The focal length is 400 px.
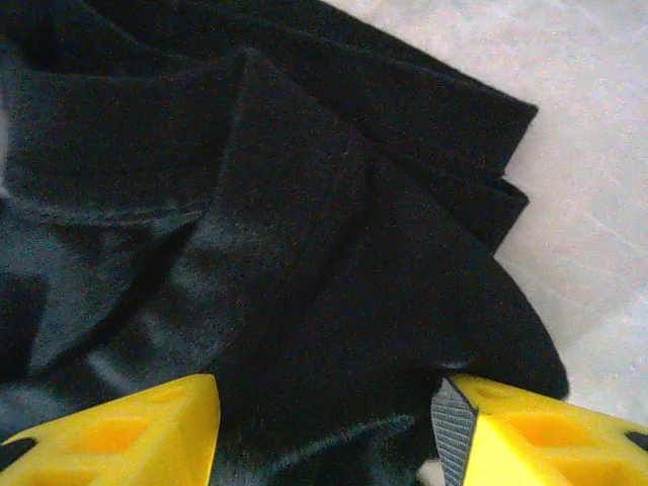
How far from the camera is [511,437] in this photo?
0.062m

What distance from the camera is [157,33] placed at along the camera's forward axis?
106 mm

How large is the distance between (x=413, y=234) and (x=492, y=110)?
33 mm

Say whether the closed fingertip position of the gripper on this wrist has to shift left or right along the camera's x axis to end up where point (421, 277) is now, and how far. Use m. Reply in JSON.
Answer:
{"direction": "right", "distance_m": 0.023}

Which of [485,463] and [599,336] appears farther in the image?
[599,336]

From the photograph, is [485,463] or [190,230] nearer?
[485,463]

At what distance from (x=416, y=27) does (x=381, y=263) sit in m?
0.056

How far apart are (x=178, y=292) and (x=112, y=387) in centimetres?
3.4

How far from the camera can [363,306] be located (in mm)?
96

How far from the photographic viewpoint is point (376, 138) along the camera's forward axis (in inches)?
3.84

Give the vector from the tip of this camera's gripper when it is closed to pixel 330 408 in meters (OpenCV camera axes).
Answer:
(0.001, 0.004, 0.002)

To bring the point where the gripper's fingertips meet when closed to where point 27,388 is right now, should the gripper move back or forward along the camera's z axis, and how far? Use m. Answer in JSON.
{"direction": "forward", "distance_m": 0.021}

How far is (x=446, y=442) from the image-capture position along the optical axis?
3.33 inches

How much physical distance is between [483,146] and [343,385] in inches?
2.57

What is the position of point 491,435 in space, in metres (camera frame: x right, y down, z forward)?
(0.028, 0.031, 0.063)

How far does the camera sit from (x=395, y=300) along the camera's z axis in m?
0.095

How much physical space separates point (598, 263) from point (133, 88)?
0.113 meters

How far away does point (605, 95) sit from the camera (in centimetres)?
8.5

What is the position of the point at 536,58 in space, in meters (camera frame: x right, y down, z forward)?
(0.048, -0.041, 0.087)

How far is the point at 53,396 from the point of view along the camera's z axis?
0.112 metres

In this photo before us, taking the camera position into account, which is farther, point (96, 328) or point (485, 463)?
point (96, 328)

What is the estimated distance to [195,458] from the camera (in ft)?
0.255

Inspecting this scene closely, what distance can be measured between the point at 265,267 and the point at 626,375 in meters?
0.090

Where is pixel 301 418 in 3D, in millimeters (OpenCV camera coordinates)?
(-4, 42, 96)

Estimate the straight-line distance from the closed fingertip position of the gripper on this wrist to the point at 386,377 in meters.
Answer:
0.015
